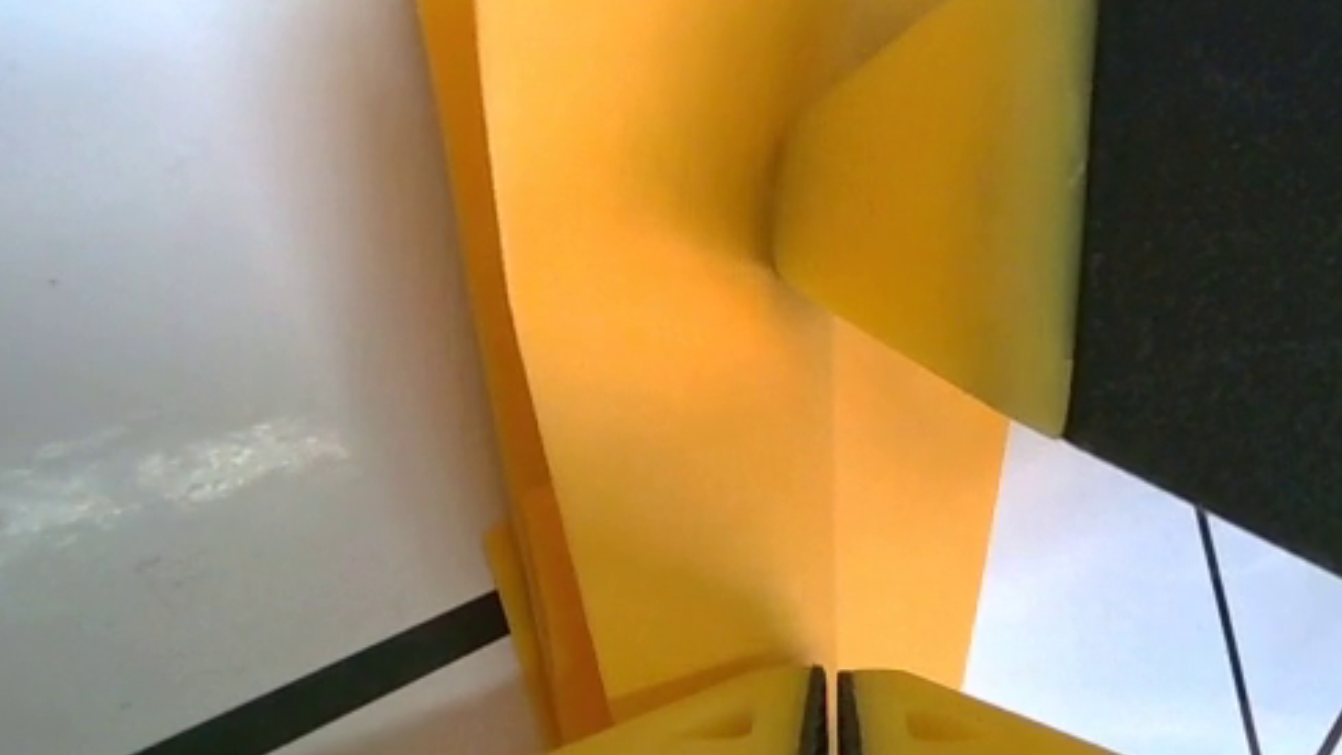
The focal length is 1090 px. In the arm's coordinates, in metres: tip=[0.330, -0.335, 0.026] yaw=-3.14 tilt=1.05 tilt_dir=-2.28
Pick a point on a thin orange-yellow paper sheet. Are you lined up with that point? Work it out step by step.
Thin orange-yellow paper sheet: pixel (772, 492)
Where the gripper would land if lowered straight down: (706, 706)
Gap right in the picture ≈ 0.004 m
Gap up in the picture ≈ 0.020 m
Picture right, in the arm's axes = (cos(yaw), sin(yaw)) = (cos(-3.14), sin(-3.14)) = (-1.000, -0.002)
Picture up, in the arm's axes = (-sin(yaw), cos(yaw)) = (0.002, -1.000)
Move = gap right × picture right + gap up × picture up = 0.004 × (-1.000, -0.002) + 0.020 × (0.002, -1.000) = (-0.004, -0.020) m
Target = tip + move = (0.330, -0.335) + (-0.004, -0.020) = (0.326, -0.355) m
Length of the move = √((-0.004)² + (-0.020)²) = 0.02040 m
Lined up (within 0.02 m)? 0.02040 ≥ 0.02, so no
